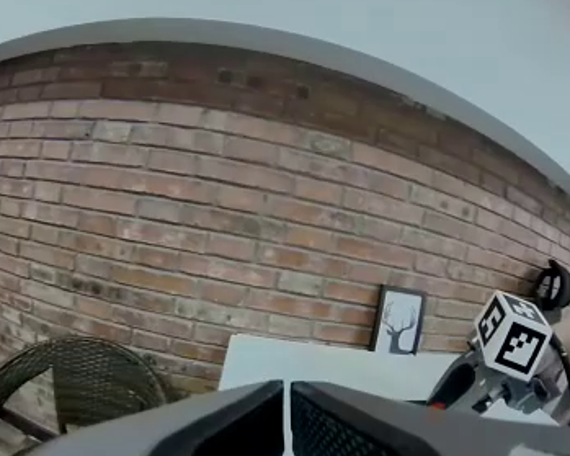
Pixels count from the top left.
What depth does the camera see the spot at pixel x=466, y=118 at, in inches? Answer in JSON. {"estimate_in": 21.5}
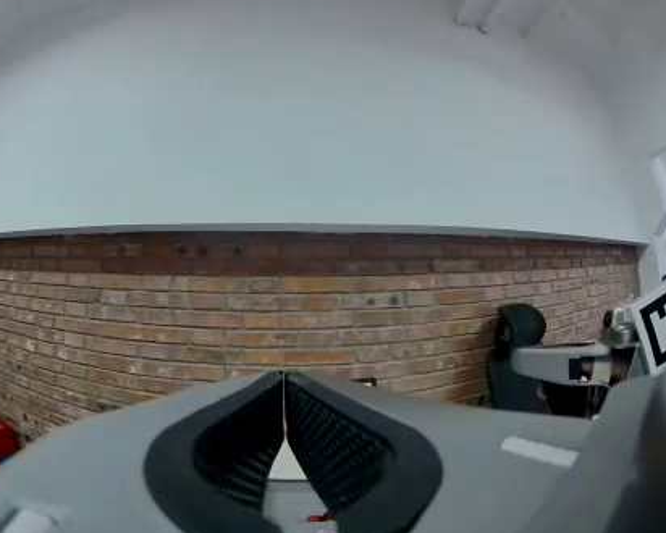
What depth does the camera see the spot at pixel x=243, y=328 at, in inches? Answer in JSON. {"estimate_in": 29.0}
